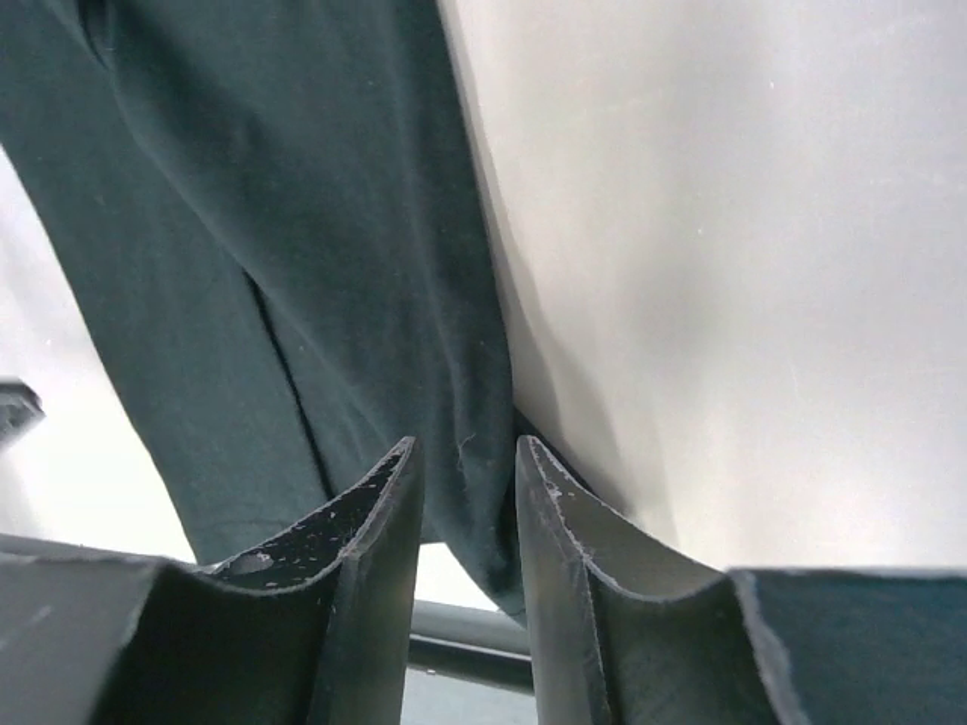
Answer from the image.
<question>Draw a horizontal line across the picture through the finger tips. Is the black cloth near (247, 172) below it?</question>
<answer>No.</answer>
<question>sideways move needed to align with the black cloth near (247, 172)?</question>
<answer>Left by 8.6 cm.</answer>
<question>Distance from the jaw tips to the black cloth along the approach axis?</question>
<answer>12.1 cm.</answer>
